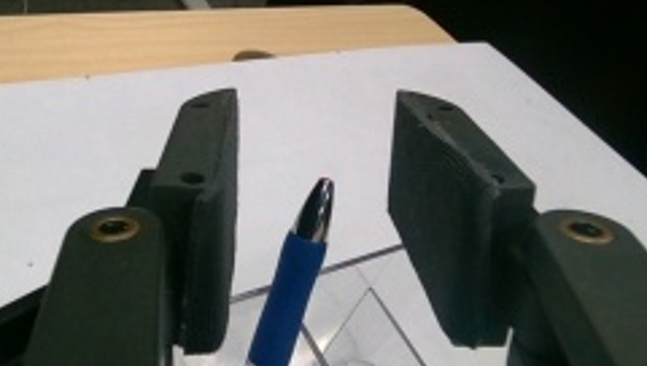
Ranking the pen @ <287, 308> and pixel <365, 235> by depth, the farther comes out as pixel <365, 235>.
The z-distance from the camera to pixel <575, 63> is 100 cm.
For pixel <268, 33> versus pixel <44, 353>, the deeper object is pixel <268, 33>.
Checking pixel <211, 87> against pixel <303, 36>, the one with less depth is pixel <211, 87>.
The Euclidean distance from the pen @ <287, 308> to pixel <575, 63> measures 98 cm.
